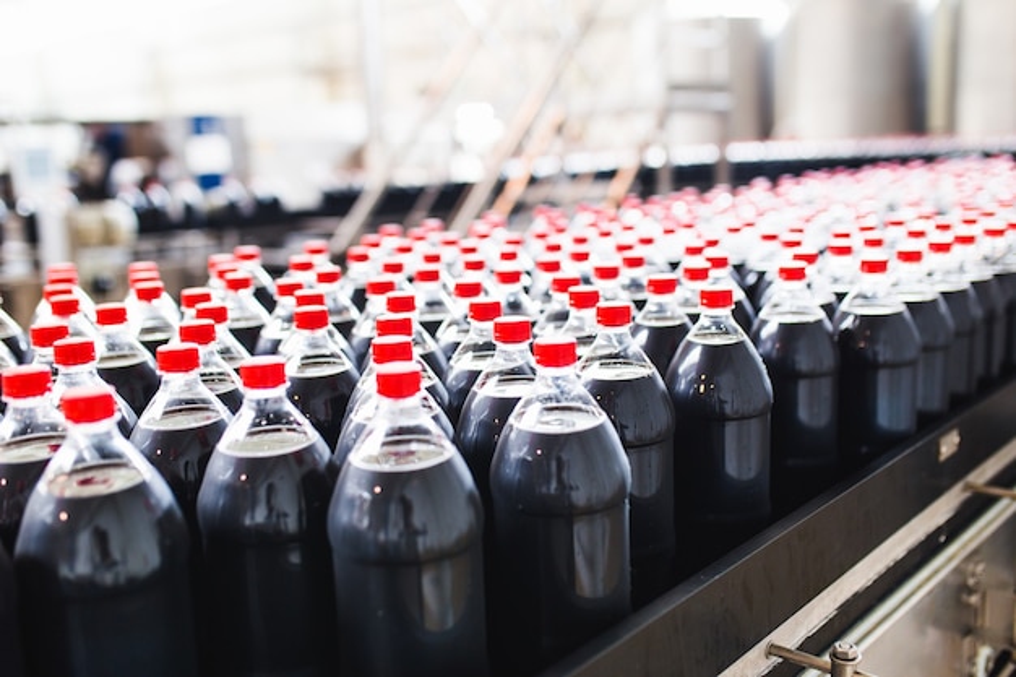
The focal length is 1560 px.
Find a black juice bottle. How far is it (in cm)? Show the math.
Pixel: (640, 444)
Edges: (614, 304), (662, 590)
Apparent size = sqrt((662 - 614)**2 + (590 - 304)**2) = 290 px
True size ~ 26.0 cm
Depth = focal length * true size / apparent size = 1560 * 26.0 / 290 = 139.9 cm
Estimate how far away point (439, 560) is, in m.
1.16
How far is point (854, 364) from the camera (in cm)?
166.8
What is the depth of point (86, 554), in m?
1.12
